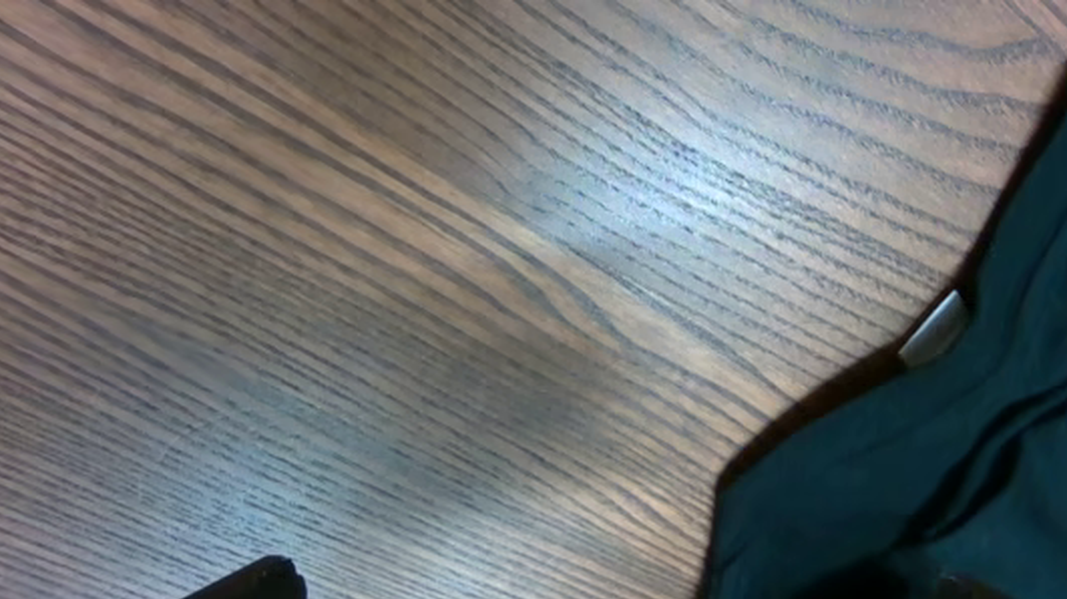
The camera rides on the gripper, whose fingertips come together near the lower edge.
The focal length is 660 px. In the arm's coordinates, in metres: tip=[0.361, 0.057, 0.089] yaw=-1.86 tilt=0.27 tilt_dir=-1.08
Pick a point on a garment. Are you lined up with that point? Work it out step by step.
Garment: pixel (1041, 469)
Going straight down, the gripper lands at: (551, 392)
Offset right in the picture ≈ 0.168 m
Offset up in the picture ≈ -0.036 m
Picture right, in the arm's axes = (cos(yaw), sin(yaw)) = (cos(-1.86), sin(-1.86)) = (-0.285, -0.958)
Picture up, in the arm's axes = (-sin(yaw), cos(yaw)) = (0.958, -0.285)
Move = offset right · picture right + offset up · picture up = 0.168 · (-0.285, -0.958) + (-0.036) · (0.958, -0.285) = (-0.082, -0.151) m
New position = tip + move = (0.361, 0.057) + (-0.082, -0.151) = (0.279, -0.094) m
Length of the move = √((-0.082)² + (-0.151)²) = 0.172 m
Lined up (within 0.02 m)? 0.172 ≥ 0.02, so no
